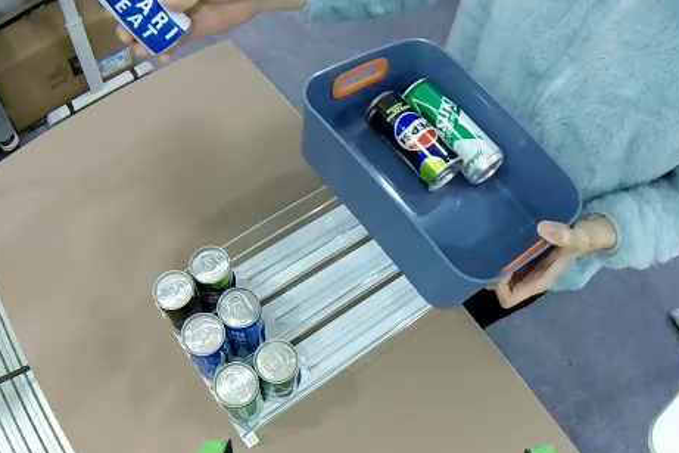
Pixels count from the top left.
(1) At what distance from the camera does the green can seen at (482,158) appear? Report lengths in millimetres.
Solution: 561 mm
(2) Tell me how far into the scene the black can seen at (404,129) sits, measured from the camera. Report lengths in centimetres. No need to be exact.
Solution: 56 cm
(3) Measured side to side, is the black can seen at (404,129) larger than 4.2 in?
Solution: no
